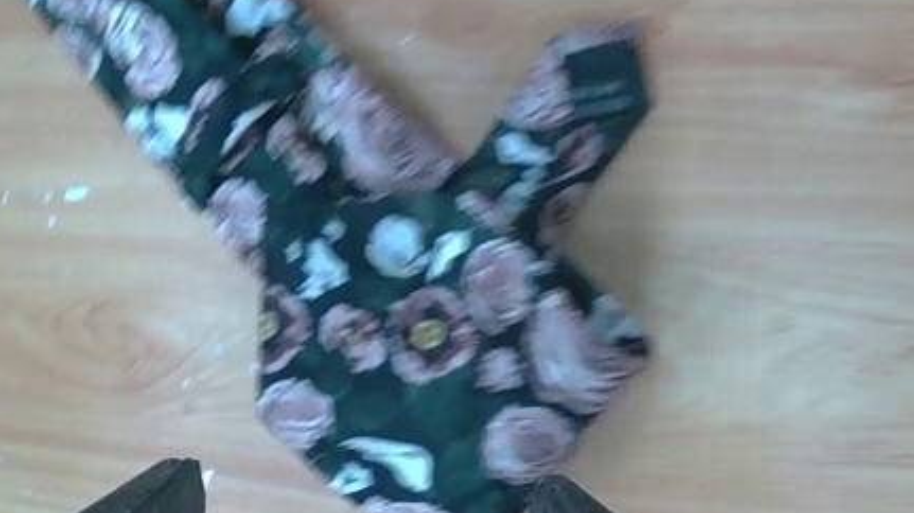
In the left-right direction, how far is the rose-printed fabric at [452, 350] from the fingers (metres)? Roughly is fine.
Right 0.02 metres.

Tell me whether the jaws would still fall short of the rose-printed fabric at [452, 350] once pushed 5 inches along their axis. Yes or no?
No.

